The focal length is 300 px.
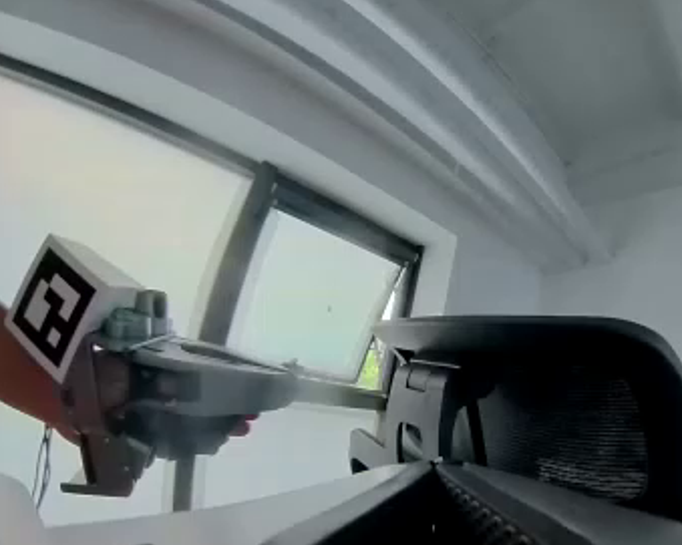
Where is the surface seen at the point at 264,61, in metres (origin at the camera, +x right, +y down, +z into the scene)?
(-0.368, -0.885, 1.211)

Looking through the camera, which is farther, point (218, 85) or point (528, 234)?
point (528, 234)

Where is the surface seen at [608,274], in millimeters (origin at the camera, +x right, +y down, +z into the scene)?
(1830, -23, 1571)

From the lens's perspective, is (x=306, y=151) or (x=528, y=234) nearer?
(x=306, y=151)

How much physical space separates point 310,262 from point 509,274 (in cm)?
129.0

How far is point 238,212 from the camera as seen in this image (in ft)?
4.614

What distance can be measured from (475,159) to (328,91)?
0.758 meters

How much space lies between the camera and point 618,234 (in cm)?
159.5

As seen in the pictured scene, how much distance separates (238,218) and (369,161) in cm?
63.4

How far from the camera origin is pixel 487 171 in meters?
1.399

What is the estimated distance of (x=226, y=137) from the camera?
4.292ft

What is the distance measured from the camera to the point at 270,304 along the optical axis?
4.932ft

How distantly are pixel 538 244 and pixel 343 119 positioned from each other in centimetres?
154.2

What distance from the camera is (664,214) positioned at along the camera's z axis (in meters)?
1.310

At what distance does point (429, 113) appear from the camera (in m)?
1.215

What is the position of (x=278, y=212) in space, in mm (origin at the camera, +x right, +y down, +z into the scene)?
(-308, -292, 1530)

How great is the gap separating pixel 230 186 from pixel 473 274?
1.338 metres

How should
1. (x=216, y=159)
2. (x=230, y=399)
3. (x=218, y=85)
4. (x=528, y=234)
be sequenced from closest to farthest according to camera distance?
(x=230, y=399)
(x=218, y=85)
(x=216, y=159)
(x=528, y=234)

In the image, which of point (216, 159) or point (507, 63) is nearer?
point (216, 159)

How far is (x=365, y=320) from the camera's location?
172.2 centimetres

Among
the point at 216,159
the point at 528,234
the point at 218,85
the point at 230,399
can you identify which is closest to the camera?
the point at 230,399

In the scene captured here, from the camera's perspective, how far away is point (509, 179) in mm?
1463

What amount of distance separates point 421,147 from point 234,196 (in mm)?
909
